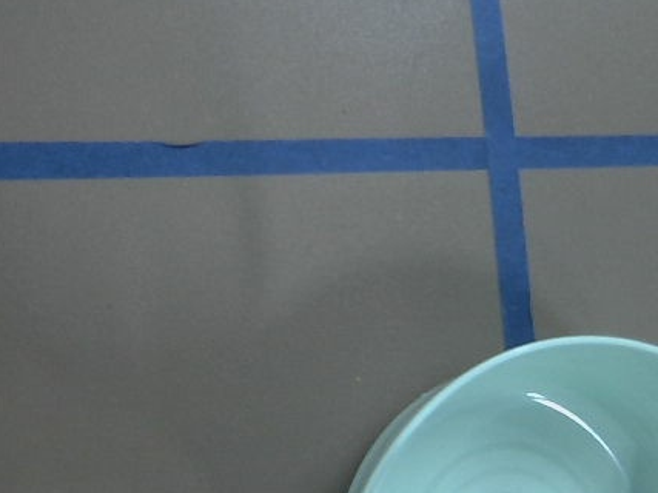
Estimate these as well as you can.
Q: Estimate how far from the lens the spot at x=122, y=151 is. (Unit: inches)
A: ~7.5 inches.
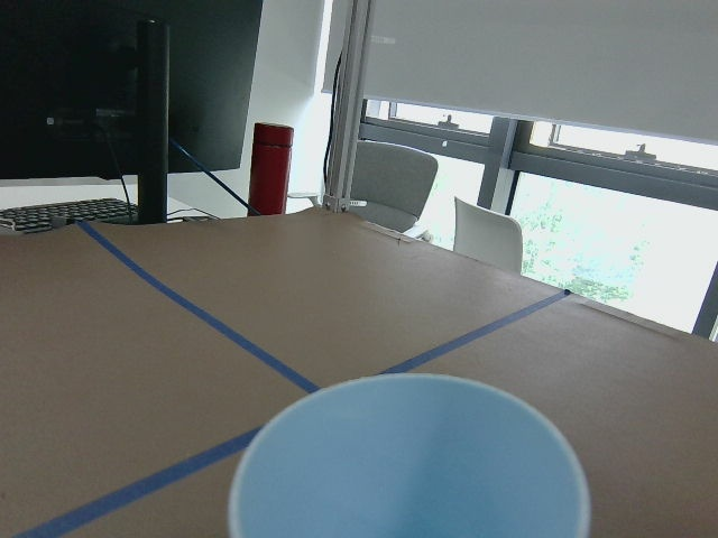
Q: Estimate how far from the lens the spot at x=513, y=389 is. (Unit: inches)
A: ~14.7 inches.
